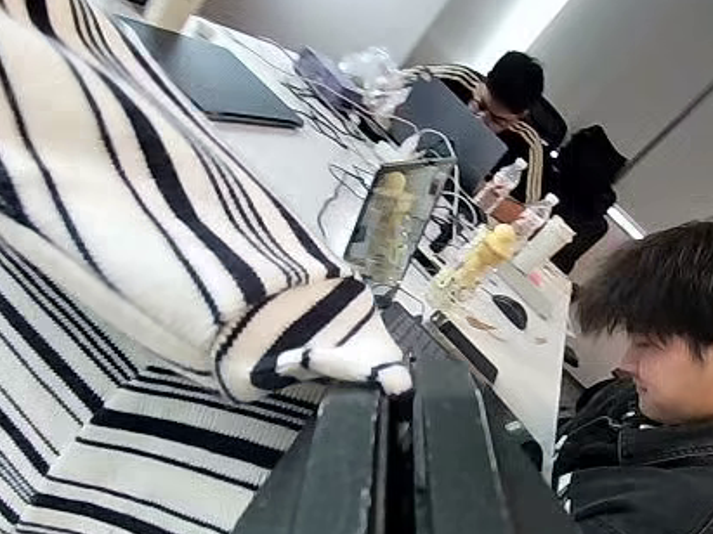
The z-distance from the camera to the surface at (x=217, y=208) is ten centimetres.
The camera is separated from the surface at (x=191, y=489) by eleven centimetres.
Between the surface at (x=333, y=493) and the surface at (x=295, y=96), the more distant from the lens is the surface at (x=295, y=96).
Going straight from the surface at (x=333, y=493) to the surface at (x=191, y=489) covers six centimetres.
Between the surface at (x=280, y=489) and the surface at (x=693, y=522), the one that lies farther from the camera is the surface at (x=693, y=522).
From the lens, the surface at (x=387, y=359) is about eight centimetres away.
